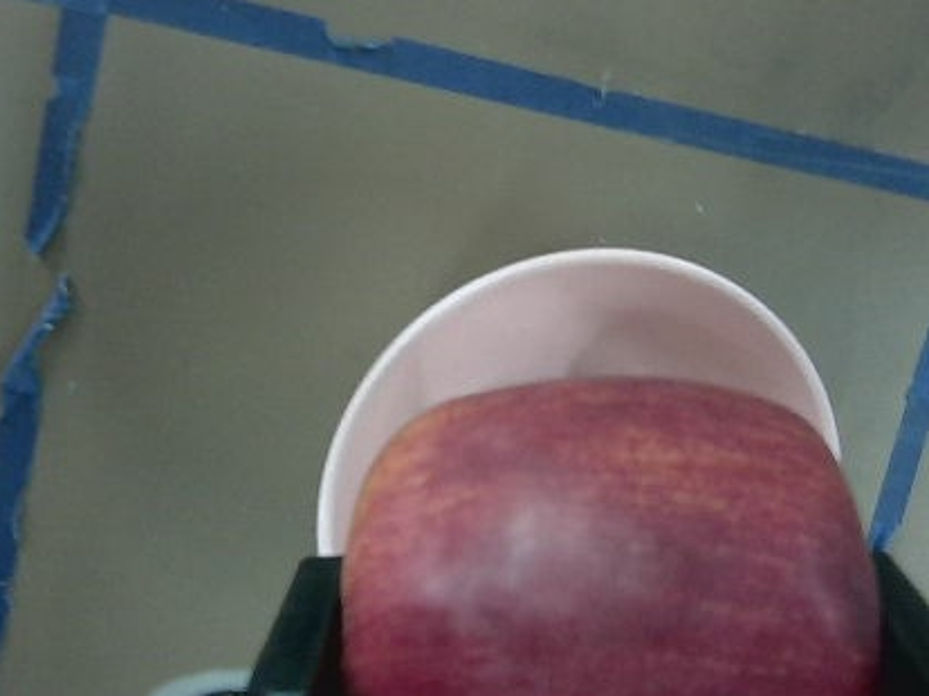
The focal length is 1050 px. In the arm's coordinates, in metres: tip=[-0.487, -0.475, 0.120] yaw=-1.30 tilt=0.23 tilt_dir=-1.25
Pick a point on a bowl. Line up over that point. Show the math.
Bowl: at (452, 362)
Going straight down, the gripper lands at: (592, 609)
Gap right in the image ≈ -0.007 m
Gap up in the image ≈ 0.021 m
Image right, in the arm's axes = (cos(yaw), sin(yaw)) = (cos(-1.30), sin(-1.30)) = (0.267, -0.964)
Image up, in the arm's axes = (-sin(yaw), cos(yaw)) = (0.964, 0.267)
Move = gap right · image right + gap up · image up = -0.007 · (0.267, -0.964) + 0.021 · (0.964, 0.267) = (0.018, 0.012) m
Goal = tip + move = (-0.487, -0.475) + (0.018, 0.012) = (-0.469, -0.463) m
Length of the move = √(0.018² + 0.012²) = 0.022 m
Lined up before the move (within 0.02 m)? 0.022 ≥ 0.02, so no
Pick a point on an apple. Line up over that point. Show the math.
Apple: at (611, 593)
Going straight down, the gripper lands at: (592, 609)
Gap right in the image ≈ -0.005 m
Gap up in the image ≈ 0.015 m
Image right, in the arm's axes = (cos(yaw), sin(yaw)) = (cos(-1.30), sin(-1.30)) = (0.267, -0.964)
Image up, in the arm's axes = (-sin(yaw), cos(yaw)) = (0.964, 0.267)
Move = gap right · image right + gap up · image up = -0.005 · (0.267, -0.964) + 0.015 · (0.964, 0.267) = (0.013, 0.009) m
Goal = tip + move = (-0.487, -0.475) + (0.013, 0.009) = (-0.474, -0.466) m
Length of the move = √(0.013² + 0.009²) = 0.016 m
Lined up before the move (within 0.02 m)? 0.016 < 0.02, so yes
